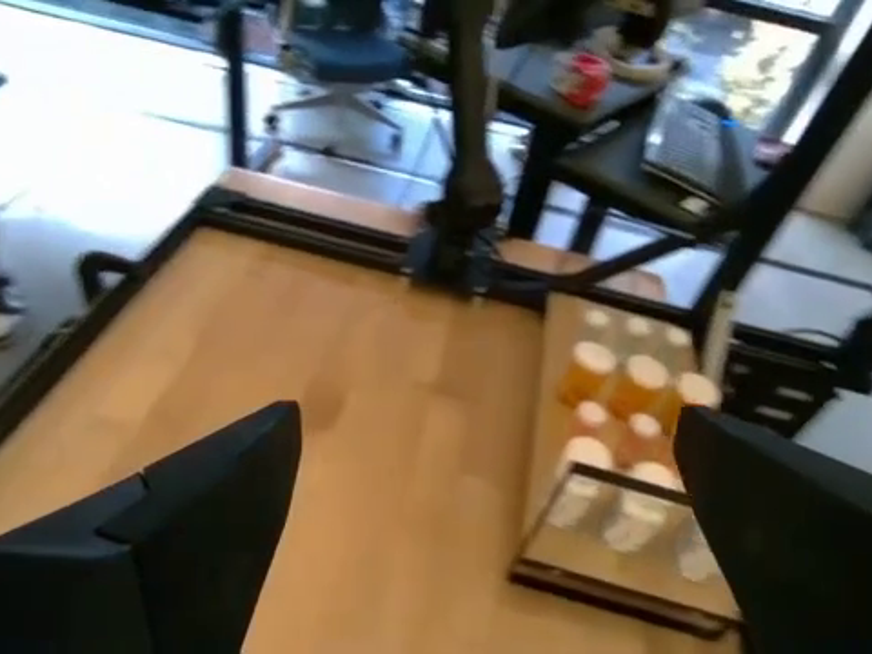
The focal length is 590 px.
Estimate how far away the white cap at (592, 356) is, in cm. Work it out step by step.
Physical size ≈ 4.8 cm
Edges: (574, 347), (615, 367)
Size in pixels = sqrt((615 - 574)^2 + (367 - 347)^2) = 46 px
Distance = focal length * physical size / size in pixels = 590 * 4.8 / 46 = 61.6 cm
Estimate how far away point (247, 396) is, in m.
0.642
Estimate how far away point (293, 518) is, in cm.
54.9
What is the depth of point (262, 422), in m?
0.095
